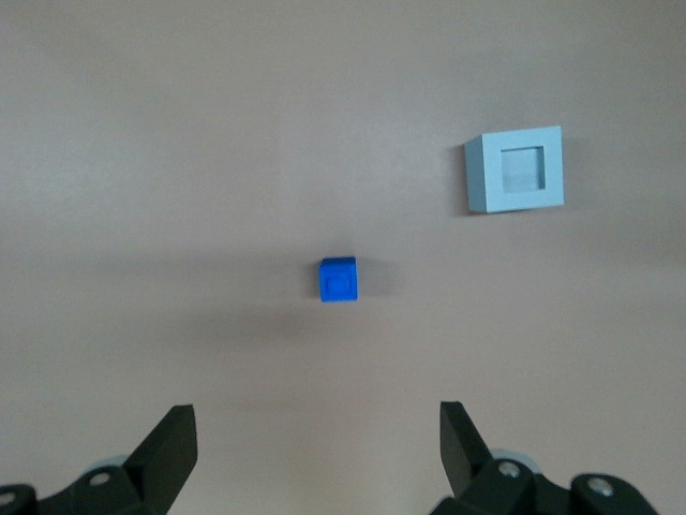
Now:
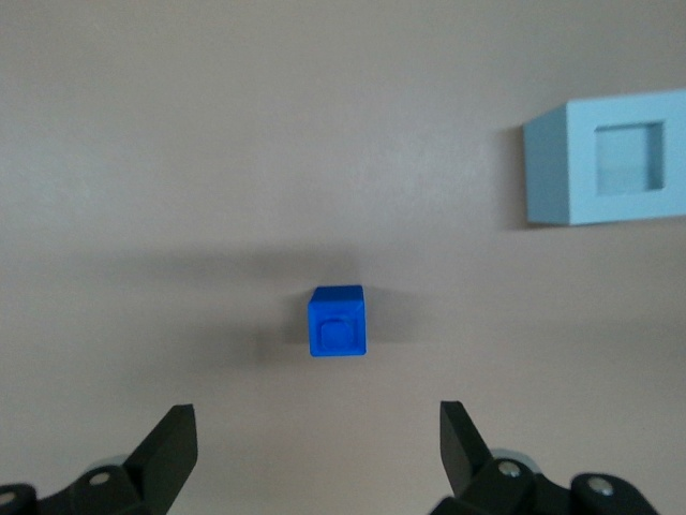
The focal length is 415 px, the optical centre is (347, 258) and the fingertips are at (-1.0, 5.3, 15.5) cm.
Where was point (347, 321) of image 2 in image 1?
[345, 277]
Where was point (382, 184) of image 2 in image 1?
[367, 186]
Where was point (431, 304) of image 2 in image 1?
[404, 269]
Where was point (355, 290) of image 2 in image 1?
[350, 259]
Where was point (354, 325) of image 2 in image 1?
[349, 280]
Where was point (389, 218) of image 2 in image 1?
[373, 209]
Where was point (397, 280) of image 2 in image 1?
[380, 253]
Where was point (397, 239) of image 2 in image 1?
[379, 224]
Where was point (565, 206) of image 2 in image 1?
[484, 200]
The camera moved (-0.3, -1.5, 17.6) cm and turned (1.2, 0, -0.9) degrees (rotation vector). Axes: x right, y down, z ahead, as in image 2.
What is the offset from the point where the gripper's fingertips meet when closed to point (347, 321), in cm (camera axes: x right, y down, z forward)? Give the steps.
Match in image 1: (345, 277)
Lens distortion: small
Corrected for the turn = (345, 277) rotated by (-1.2, 0, 0.9) degrees = (345, 286)
Parallax in y = 286 − 321 = -35 px
Pixels from centre = 286 − 258 = 28 px
Depth = (focal length × move down − pixels from centre × move ahead) ÷ parallax = (415 × (-1.5) − 28 × 17.6) ÷ (-35) = (-622.5 − 492.8) ÷ (-35) = -1115.3 ÷ (-35) = 31.9 cm
Right of the camera = (x − centre x) × depth ÷ focal length = (347 − 347) × 31.9 ÷ 415 = 0.0 cm
Down from the camera = (y − centre y) × depth ÷ focal length = (321 − 258) × 31.9 ÷ 415 = 4.8 cm
Offset = (right, down, depth) − fingertips = (0.0, 4.8, 31.9) − (-1.0, 5.3, 15.5) = (1.0, -0.5, 16.4) cm
Is that point where the fingertips would close? no
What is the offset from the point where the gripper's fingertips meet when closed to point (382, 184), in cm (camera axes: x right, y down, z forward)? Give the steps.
Match in image 1: (367, 186)
Lens distortion: small, but the point shifts too little to triangulate reliably
Depth by eye ≈ 38.7 cm
Right of the camera = (x − centre x) × depth ÷ focal length = (382 − 347) × 38.7 ÷ 415 = 3.3 cm
Down from the camera = (y − centre y) × depth ÷ focal length = (184 − 258) × 38.7 ÷ 415 = -6.9 cm
Offset = (right, down, depth) − fingertips = (3.3, -6.9, 38.7) − (-1.0, 5.3, 15.5) = (4.3, -12.2, 23.2) cm
Is that point where the fingertips would close? no
